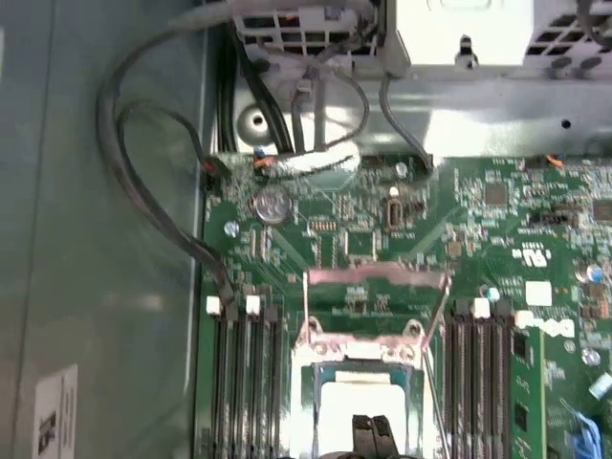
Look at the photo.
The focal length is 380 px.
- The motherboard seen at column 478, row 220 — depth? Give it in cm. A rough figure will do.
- 20 cm
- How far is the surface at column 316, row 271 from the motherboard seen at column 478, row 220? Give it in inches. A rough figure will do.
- 4 in
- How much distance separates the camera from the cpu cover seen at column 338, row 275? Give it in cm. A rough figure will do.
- 20 cm
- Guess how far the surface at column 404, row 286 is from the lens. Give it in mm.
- 200 mm
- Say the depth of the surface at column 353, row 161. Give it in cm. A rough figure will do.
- 20 cm
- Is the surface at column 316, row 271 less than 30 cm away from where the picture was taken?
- yes
